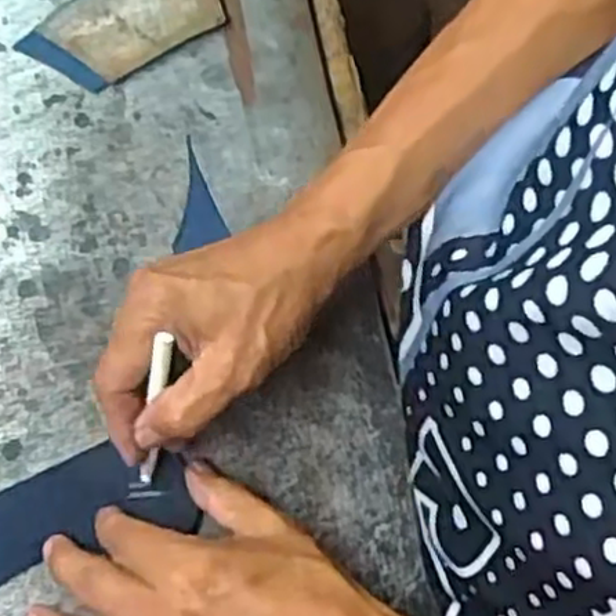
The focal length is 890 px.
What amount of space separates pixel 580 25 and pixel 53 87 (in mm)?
301

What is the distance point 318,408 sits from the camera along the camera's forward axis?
46.6 centimetres

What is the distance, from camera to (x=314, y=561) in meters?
0.38

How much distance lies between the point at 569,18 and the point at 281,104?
18.5cm

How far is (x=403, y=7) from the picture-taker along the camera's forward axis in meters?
1.61

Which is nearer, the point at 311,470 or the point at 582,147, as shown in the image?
the point at 582,147

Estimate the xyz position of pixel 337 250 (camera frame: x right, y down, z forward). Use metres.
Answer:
(0.013, -0.026, 0.404)

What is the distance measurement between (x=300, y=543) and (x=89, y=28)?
324 mm

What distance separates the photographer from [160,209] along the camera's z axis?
0.49m

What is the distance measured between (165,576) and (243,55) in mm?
306

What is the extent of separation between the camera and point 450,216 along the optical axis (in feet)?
1.27

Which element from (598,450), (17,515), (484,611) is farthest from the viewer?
(17,515)

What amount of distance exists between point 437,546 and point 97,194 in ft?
0.86

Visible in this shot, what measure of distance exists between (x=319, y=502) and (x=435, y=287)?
5.58 inches

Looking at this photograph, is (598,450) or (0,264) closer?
(598,450)

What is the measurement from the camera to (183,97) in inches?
20.41

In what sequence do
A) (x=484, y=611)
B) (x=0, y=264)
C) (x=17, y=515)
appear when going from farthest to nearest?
(x=0, y=264), (x=17, y=515), (x=484, y=611)

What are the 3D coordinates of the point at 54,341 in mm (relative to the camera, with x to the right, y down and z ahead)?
(-134, 17, 469)

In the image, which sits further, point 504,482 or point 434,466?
point 434,466

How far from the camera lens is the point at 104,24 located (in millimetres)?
521

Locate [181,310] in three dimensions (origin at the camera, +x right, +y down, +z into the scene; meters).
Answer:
(-0.056, 0.000, 0.390)

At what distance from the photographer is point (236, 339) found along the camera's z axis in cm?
39.3

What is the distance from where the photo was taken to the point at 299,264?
0.40 metres
